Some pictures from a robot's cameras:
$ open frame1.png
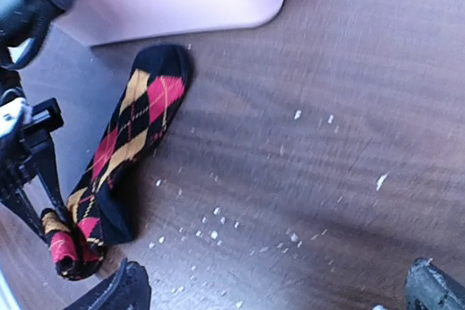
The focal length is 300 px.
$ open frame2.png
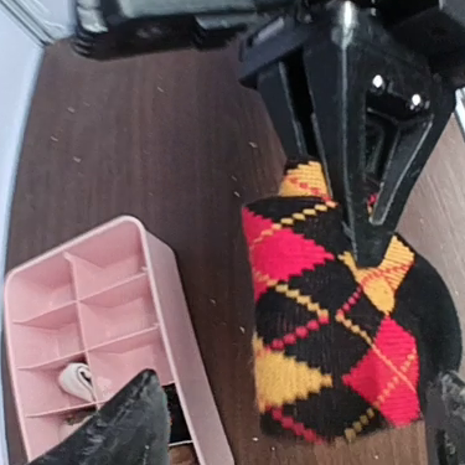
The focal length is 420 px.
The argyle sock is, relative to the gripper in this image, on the right.
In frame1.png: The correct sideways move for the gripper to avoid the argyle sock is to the right.
